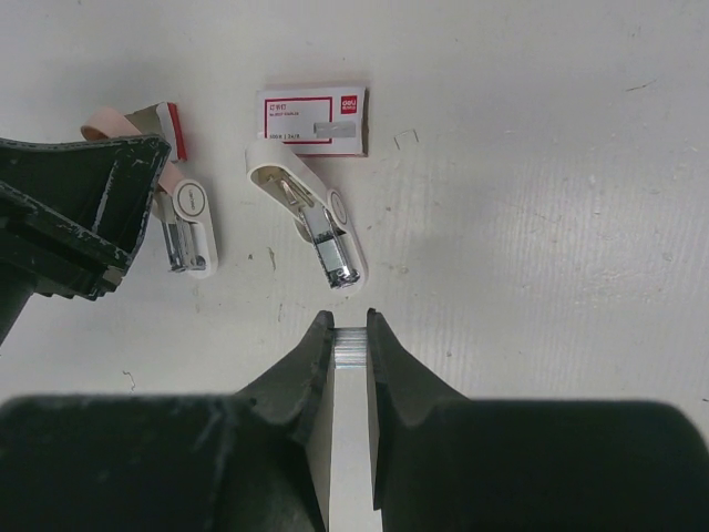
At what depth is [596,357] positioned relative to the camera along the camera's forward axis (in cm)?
24.9

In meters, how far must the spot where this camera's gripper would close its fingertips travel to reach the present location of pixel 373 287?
0.128

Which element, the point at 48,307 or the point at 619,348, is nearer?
the point at 619,348

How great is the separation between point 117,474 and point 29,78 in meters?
0.394

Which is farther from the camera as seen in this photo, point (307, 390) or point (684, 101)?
point (684, 101)

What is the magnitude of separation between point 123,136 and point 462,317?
21.6 centimetres

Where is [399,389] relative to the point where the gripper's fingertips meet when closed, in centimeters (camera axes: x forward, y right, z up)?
(-6.8, 1.0, -0.5)

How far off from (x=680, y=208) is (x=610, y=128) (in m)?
0.056

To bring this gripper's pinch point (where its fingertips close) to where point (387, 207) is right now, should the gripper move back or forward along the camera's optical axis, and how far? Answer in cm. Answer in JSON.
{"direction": "forward", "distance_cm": 11.5}

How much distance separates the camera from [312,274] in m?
0.286

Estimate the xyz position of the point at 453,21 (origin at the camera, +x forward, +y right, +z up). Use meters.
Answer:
(0.235, 0.054, 0.136)

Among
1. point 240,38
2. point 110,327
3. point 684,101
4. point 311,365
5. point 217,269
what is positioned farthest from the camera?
point 110,327

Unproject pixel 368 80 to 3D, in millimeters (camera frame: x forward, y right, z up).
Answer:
(253, 7, 111)

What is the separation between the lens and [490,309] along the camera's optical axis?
260mm

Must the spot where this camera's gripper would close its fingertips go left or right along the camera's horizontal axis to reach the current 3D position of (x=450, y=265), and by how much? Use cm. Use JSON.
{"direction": "right", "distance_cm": 5.8}

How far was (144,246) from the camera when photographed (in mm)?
316

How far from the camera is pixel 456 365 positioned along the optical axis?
272 millimetres

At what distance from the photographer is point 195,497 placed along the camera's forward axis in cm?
3.0

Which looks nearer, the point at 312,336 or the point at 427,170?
the point at 312,336

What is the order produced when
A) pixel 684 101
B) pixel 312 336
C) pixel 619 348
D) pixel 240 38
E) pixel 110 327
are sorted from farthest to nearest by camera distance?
pixel 110 327, pixel 240 38, pixel 619 348, pixel 684 101, pixel 312 336

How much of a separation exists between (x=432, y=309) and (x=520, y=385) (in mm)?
70

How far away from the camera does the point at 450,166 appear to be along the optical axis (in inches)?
9.87

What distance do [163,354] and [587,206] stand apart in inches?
12.14

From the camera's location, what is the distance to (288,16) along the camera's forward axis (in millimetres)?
258

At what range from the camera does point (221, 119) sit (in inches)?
11.09

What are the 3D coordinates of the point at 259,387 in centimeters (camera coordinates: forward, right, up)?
(8.3, -1.9, -2.3)

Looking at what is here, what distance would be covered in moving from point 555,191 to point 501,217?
0.032 meters
